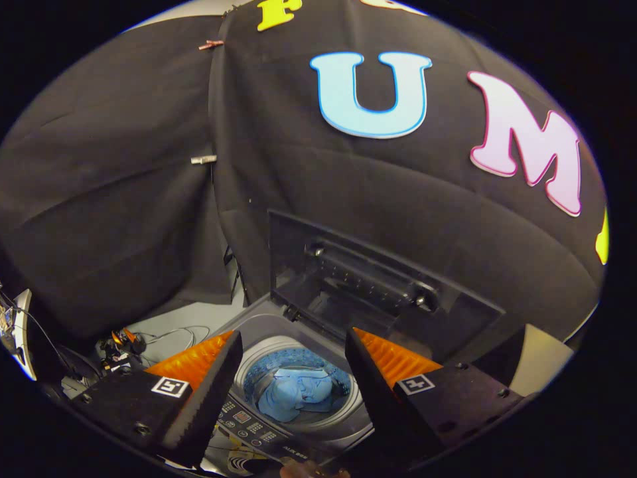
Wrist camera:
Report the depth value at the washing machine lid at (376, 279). That's 26.8 cm.
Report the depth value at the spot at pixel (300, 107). That's 52.9 cm.
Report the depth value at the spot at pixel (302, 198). That's 69.5 cm.
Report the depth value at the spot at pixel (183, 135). That's 62.7 cm.
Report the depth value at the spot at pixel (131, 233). That's 63.8 cm.
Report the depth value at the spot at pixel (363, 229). That's 61.9 cm.
